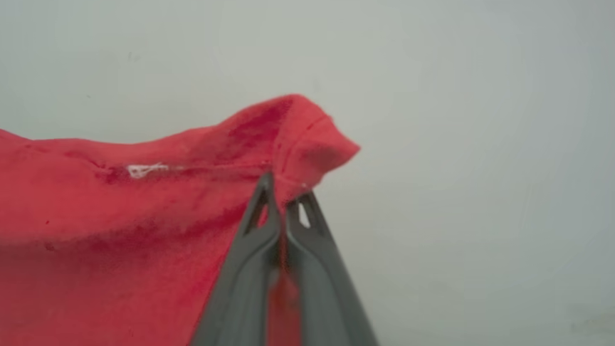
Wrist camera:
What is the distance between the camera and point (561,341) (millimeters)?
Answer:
Around 476 mm.
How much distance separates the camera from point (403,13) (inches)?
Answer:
Around 15 in.
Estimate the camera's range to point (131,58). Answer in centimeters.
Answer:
Around 52 cm.
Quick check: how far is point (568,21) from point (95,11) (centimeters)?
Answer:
Around 62 cm.
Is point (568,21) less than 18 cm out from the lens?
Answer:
No.
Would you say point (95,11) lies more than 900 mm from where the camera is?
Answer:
No.
